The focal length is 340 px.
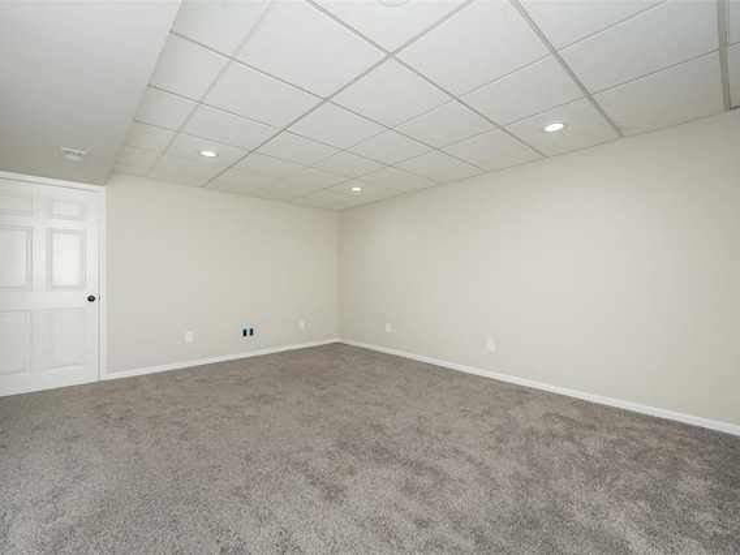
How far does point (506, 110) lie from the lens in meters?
2.55

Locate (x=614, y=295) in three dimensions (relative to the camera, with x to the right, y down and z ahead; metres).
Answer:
(2.31, 0.17, 3.14)

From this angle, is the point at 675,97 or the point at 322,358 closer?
the point at 675,97

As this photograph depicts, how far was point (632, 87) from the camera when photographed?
2.25m

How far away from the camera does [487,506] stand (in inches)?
69.9

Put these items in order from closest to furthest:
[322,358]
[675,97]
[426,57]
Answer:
[426,57], [675,97], [322,358]

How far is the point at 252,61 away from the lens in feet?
6.55

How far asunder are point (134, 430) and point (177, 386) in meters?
1.10

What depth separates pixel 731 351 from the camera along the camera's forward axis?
258 centimetres

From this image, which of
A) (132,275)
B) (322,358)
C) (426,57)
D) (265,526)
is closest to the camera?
(265,526)

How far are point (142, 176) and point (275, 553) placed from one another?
14.3ft

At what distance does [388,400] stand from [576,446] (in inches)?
62.6

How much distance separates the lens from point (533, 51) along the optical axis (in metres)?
1.91

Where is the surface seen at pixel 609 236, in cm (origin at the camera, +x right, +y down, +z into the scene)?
(228, -39, 318)

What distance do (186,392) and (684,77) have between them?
191 inches

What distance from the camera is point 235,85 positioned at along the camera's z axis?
7.33 ft

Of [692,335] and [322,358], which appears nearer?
[692,335]

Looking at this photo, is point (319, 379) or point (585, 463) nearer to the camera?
point (585, 463)

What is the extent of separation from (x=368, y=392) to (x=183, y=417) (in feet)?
5.58

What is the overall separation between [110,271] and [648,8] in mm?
5176

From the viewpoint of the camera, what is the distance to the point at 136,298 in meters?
4.20

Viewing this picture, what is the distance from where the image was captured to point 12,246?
349 centimetres

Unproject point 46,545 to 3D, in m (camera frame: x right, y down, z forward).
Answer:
(-1.46, 1.21, 1.54)
